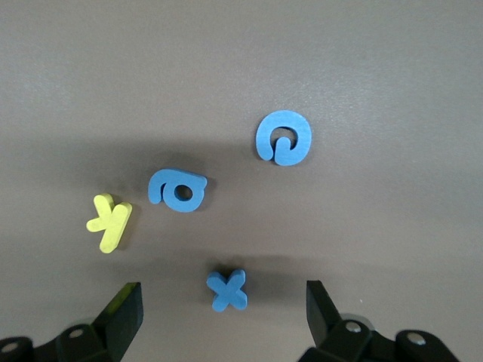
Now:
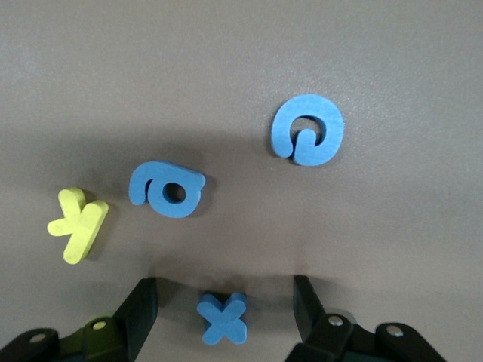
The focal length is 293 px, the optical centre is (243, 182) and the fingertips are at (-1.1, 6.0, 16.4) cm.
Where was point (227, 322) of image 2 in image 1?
[231, 293]
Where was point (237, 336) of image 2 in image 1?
[239, 303]
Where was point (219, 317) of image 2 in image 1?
[225, 288]
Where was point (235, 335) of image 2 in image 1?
[237, 303]
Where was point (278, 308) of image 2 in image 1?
[272, 280]
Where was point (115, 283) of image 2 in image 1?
[140, 267]
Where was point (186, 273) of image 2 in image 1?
[196, 255]
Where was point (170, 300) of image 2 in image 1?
[185, 277]
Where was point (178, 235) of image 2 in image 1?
[188, 226]
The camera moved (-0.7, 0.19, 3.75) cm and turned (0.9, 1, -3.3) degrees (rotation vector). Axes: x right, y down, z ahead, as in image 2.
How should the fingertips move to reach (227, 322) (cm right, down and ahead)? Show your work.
Same point in image 1: (231, 293)
Lens distortion: small
With the camera's turn undone = (231, 293) rotated by (-0.9, -1, 3.3) degrees = (219, 297)
Parallax in y = 297 − 322 = -25 px
Pixels from centre = 297 − 182 = 115 px
Depth = (focal length × move down − pixels from centre × move ahead) ÷ parallax = (293 × 0.19 − 115 × 3.75) ÷ (-25) = (55.67 − 431.25) ÷ (-25) = -375.58 ÷ (-25) = 15.0 cm
Right of the camera = (x − centre x) × depth ÷ focal length = (227 − 243) × 15.0 ÷ 293 = -0.8 cm
Down from the camera = (y − centre y) × depth ÷ focal length = (322 − 182) × 15.0 ÷ 293 = 7.2 cm
From the fingertips = (right, down, depth) − fingertips = (-0.8, 7.2, 15.0) − (-1.1, 6.0, 16.4) = (0.3, 1.2, -1.4) cm
Between the fingers? maybe
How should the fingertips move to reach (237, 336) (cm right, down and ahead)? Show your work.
Same point in image 1: (239, 303)
Lens distortion: small
With the camera's turn undone = (239, 303) rotated by (-0.9, -1, 3.3) degrees = (227, 308)
Parallax in y = 308 − 336 = -28 px
Pixels from centre = 308 − 182 = 126 px
Depth = (focal length × move down − pixels from centre × move ahead) ÷ parallax = (293 × 0.19 − 126 × 3.75) ÷ (-28) = (55.67 − 472.5) ÷ (-28) = -416.83 ÷ (-28) = 14.9 cm
Right of the camera = (x − centre x) × depth ÷ focal length = (237 − 243) × 14.9 ÷ 293 = -0.3 cm
Down from the camera = (y − centre y) × depth ÷ focal length = (336 − 182) × 14.9 ÷ 293 = 7.8 cm
From the fingertips = (right, down, depth) − fingertips = (-0.3, 7.8, 14.9) − (-1.1, 6.0, 16.4) = (0.8, 1.8, -1.5) cm
Between the fingers? maybe
